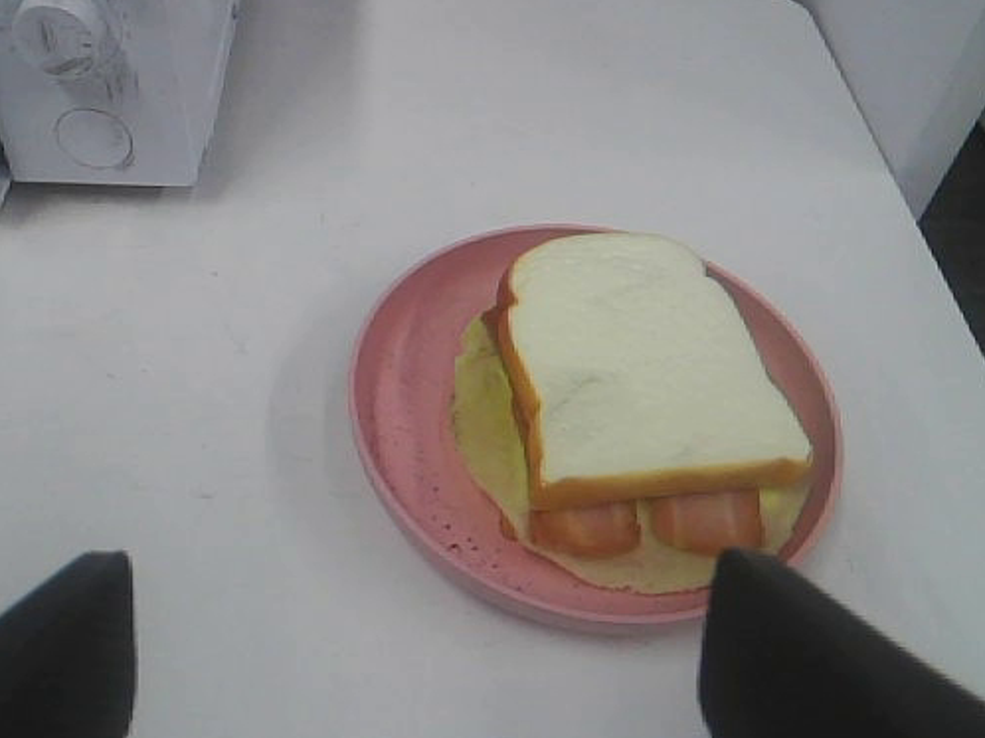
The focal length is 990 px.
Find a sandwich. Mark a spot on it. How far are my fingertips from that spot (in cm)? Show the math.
Where the fingertips would meet: at (425, 625), depth ≈ 12.0 cm
Sandwich: at (631, 442), depth ≈ 37.6 cm
Forward = object depth − fingertip depth = 37.6 − 12.0 = 25.6 cm
Right of the fingertips ≈ 7.9 cm
Down from the fingertips ≈ -0.3 cm
Total distance = √(forward² + right² + down²) = √(25.6² + 7.9² + (-0.3)²) = 26.8 cm
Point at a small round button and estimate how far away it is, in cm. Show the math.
Pixel: (91, 137)
Opposite edges: (56, 138), (131, 138)
Size in pixels = 131 − 56 = 75 px
Physical size ≈ 3.6 cm
Depth = focal length × physical size / size in pixels = 990 × 3.6 / 75 = 47.5 cm
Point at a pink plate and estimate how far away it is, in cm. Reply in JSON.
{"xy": [408, 345], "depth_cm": 45.5}
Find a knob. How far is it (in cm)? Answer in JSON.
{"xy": [60, 28], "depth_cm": 42.6}
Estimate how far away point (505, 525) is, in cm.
39.5
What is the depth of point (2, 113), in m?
0.478
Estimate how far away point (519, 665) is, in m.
0.372
